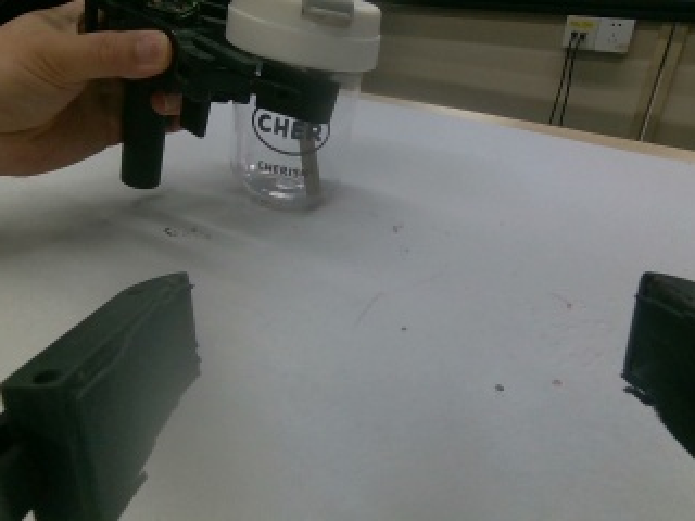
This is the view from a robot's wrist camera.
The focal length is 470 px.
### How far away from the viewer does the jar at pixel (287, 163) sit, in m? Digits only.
0.272

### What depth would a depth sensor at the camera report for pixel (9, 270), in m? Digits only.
0.245

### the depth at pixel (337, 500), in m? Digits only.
0.138

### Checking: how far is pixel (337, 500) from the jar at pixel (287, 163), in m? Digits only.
0.187

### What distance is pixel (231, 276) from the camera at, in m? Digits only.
0.237

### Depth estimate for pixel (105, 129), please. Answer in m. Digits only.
0.280

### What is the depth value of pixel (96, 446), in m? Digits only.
0.062

